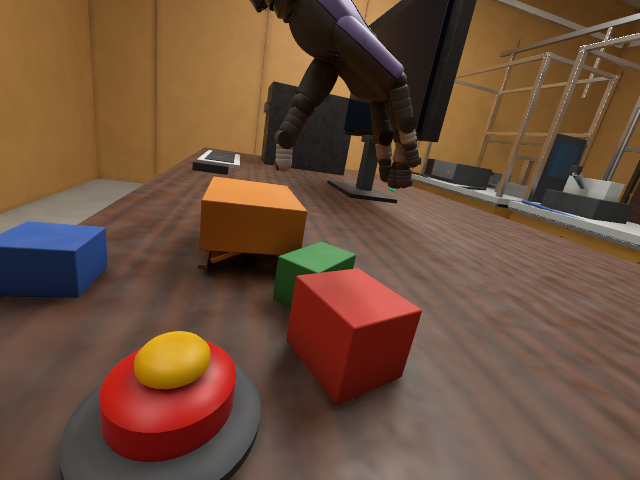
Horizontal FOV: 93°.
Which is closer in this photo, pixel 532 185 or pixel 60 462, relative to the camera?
pixel 60 462

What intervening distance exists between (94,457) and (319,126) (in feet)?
6.571

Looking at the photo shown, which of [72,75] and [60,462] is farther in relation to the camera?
[72,75]

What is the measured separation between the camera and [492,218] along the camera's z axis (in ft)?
4.538

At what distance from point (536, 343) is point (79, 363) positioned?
498 millimetres

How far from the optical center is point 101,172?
4065 millimetres

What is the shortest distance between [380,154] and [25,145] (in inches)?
140.35

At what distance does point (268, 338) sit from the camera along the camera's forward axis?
314mm

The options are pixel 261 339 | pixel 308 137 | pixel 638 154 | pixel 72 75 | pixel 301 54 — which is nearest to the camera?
pixel 261 339

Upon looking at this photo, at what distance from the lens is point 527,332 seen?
1.376 feet

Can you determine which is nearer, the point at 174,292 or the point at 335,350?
the point at 335,350

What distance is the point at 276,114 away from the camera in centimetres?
188.9

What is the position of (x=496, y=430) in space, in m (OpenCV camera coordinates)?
(0.145, 0.157, 0.251)

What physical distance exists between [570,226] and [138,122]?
470.7 cm

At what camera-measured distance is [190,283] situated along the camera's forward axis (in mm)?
393

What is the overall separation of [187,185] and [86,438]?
2.873 ft

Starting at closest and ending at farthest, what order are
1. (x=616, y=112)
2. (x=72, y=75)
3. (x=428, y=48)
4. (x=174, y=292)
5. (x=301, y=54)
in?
(x=174, y=292) → (x=428, y=48) → (x=72, y=75) → (x=301, y=54) → (x=616, y=112)

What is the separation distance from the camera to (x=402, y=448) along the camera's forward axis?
0.222m

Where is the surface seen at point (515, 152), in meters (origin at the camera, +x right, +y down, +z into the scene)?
(1.627, -0.728, 2.540)

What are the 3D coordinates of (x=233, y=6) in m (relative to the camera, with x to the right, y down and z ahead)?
(-1.079, -2.913, 3.806)

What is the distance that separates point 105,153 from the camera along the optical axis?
400.3 cm

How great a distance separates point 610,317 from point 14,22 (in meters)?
3.914

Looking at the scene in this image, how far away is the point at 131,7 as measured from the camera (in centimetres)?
357.5
